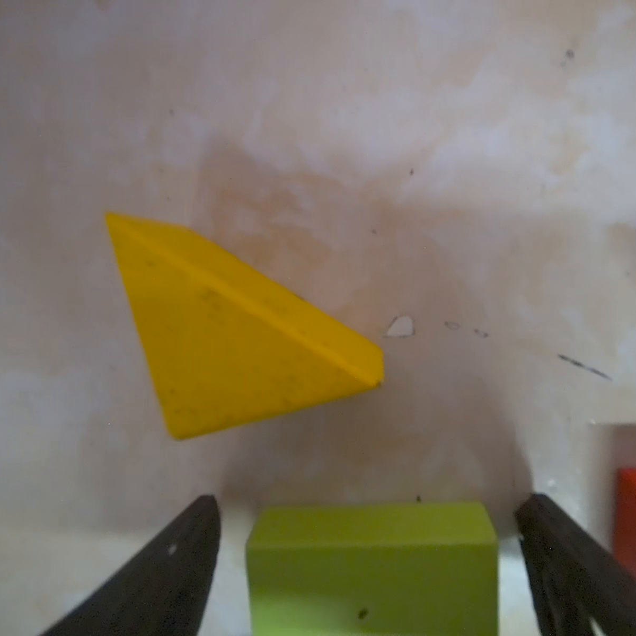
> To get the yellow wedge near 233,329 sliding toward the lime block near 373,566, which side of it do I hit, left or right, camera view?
left
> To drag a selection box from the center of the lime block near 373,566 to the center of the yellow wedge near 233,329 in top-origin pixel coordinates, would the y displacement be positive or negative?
negative
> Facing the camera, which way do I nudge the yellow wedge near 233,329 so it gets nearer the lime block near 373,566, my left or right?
left
